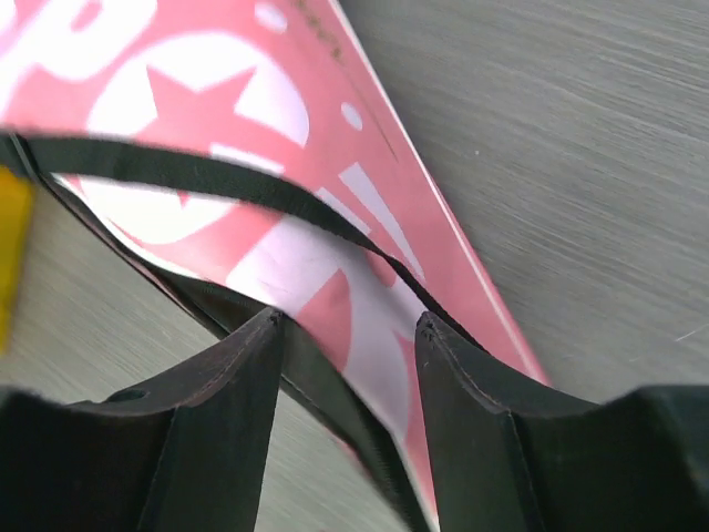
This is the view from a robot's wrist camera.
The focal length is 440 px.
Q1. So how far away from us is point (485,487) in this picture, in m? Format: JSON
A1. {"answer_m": 0.073}

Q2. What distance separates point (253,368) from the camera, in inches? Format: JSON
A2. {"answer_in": 4.2}

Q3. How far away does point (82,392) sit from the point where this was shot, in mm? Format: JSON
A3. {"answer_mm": 422}

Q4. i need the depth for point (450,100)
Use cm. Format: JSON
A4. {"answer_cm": 33.7}

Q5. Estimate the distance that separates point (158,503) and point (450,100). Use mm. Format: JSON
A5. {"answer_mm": 335}

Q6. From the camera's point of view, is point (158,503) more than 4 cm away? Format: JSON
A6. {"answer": true}

